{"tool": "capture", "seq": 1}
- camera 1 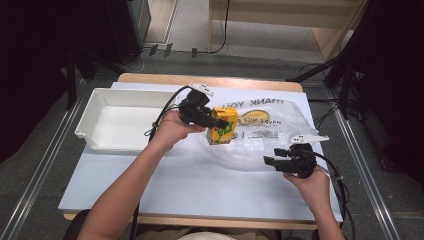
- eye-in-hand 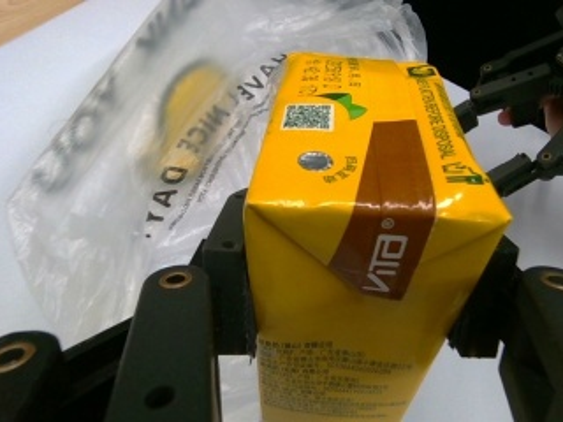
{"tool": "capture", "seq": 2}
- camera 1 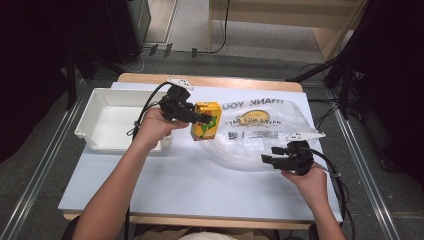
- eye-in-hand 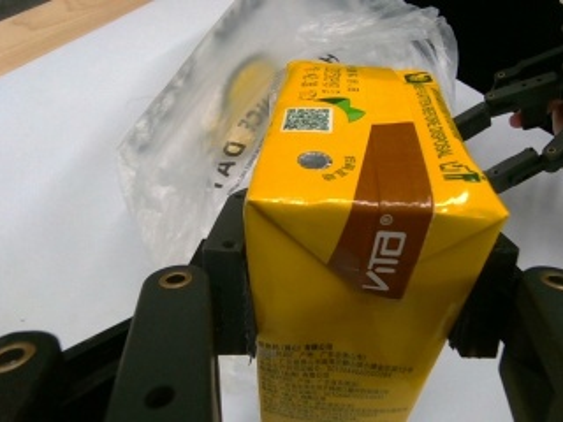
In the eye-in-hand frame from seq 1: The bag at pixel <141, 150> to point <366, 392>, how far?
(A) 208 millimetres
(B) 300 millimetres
A
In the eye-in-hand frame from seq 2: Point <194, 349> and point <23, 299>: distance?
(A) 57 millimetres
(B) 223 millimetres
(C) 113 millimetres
B
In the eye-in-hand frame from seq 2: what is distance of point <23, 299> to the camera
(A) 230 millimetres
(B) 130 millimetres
A
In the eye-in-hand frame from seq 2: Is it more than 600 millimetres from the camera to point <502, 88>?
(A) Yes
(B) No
B
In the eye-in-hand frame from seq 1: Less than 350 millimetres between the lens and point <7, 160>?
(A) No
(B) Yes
B
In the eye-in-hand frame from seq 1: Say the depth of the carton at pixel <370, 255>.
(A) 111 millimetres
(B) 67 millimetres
B
